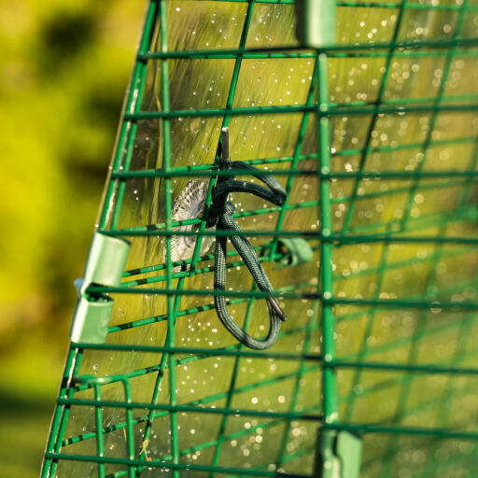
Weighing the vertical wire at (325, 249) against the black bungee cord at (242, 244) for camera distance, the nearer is the vertical wire.
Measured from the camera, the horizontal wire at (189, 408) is 52.5 cm away.
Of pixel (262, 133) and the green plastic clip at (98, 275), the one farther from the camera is pixel (262, 133).
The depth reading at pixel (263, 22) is 63.7 cm.
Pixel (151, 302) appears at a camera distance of 60.8 cm.
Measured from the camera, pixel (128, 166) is 55.2 cm away.
